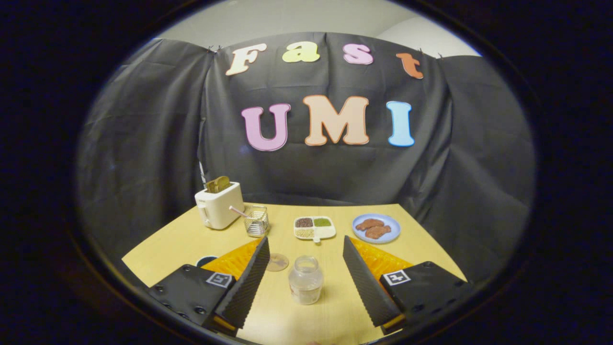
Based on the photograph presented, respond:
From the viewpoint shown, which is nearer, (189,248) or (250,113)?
(189,248)

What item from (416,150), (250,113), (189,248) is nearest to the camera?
(189,248)

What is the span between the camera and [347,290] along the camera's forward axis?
0.929 feet

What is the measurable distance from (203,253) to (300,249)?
0.34m

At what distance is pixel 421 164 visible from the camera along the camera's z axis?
2.426ft

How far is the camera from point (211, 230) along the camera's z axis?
0.52 metres

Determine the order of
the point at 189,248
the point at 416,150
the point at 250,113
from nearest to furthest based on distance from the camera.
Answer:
the point at 189,248
the point at 416,150
the point at 250,113

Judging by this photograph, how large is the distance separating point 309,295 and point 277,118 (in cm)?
89.4

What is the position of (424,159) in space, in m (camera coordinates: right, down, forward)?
(0.654, -0.128, 0.729)

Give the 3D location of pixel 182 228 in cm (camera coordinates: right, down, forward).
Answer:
(-57.7, 25.8, 49.0)

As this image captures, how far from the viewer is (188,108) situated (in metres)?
0.74

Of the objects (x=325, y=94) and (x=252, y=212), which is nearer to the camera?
(x=252, y=212)

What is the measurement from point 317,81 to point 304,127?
32.5cm

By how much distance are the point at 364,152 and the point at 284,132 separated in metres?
0.46

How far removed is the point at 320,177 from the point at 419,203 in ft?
2.05

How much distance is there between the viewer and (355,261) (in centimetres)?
10.4

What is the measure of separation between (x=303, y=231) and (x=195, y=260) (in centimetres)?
41.8

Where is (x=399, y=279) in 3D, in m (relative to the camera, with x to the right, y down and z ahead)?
(0.049, 0.064, 0.058)

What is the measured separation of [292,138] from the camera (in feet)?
2.74

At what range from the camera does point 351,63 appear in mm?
658

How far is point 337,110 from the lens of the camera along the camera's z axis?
2.489ft

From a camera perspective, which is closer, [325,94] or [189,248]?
[189,248]

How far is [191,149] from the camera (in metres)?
0.85
